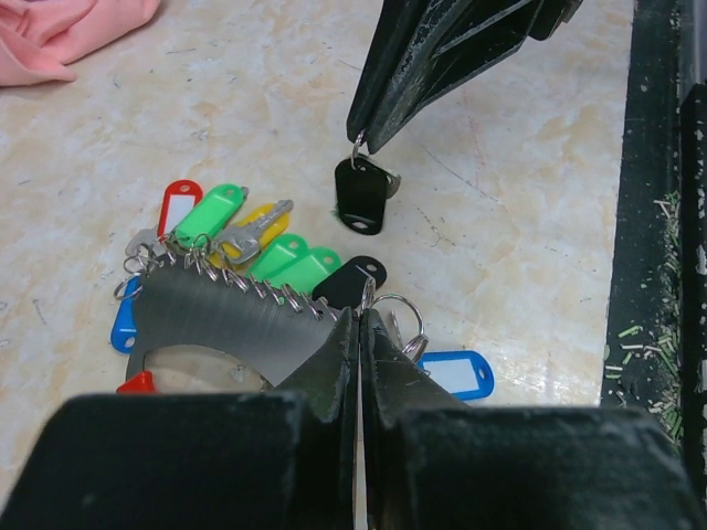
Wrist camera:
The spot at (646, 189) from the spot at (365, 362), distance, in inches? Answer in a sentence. Going straight from the spot at (646, 189) to the spot at (365, 362) covers 10.1 in.
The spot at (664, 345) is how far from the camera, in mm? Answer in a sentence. The depth of the spot at (664, 345) is 220 mm.
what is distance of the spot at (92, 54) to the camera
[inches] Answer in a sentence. From the viewpoint of this photo, the spot at (92, 54) is 13.6 in away.
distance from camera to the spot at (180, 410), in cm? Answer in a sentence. The z-distance from the camera to the spot at (180, 410) is 3.4 cm.
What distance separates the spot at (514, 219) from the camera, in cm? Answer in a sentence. Seen from the camera, the spot at (514, 219) lies at a depth of 24.4 cm.
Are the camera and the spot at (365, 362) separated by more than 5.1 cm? Yes.
